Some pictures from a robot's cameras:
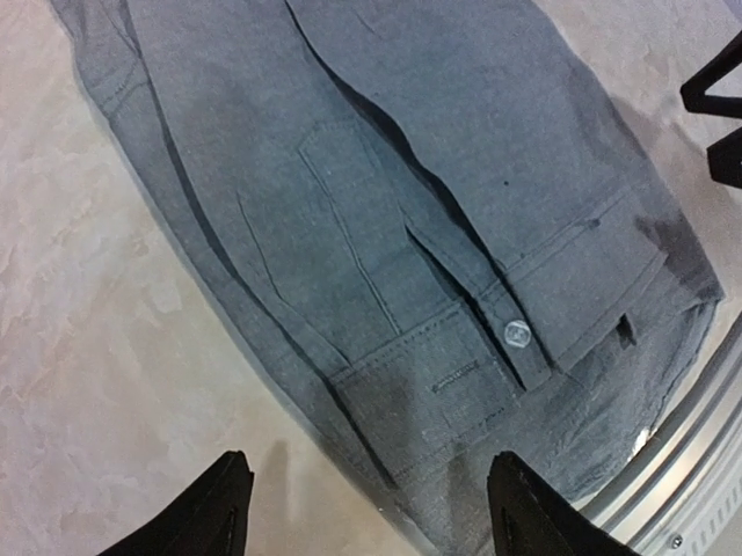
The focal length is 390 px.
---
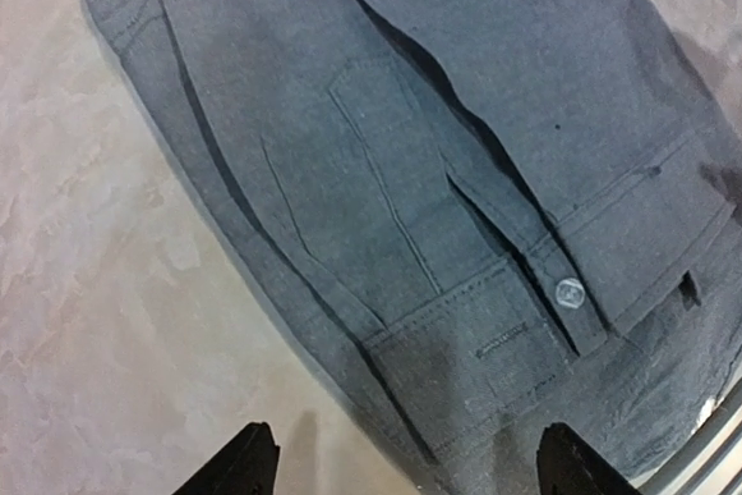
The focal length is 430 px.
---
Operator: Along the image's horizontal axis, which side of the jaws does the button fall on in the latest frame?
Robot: right
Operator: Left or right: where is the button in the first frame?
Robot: right
